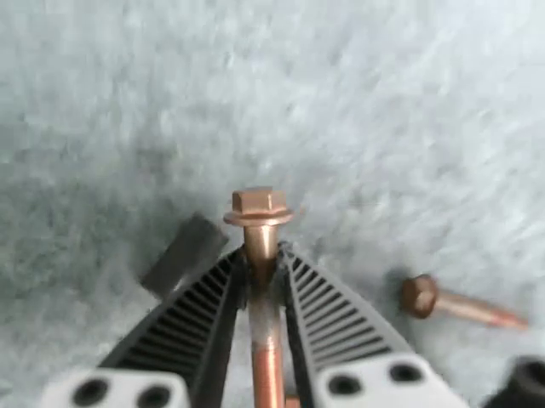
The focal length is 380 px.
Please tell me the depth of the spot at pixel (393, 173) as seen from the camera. about 19.1 centimetres
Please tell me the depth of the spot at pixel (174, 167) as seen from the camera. about 16.0 centimetres
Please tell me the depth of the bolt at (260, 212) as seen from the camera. about 10.5 centimetres
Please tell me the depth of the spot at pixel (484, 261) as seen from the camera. about 19.7 centimetres
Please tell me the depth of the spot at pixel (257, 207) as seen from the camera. about 10.5 centimetres
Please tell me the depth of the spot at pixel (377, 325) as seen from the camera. about 8.8 centimetres
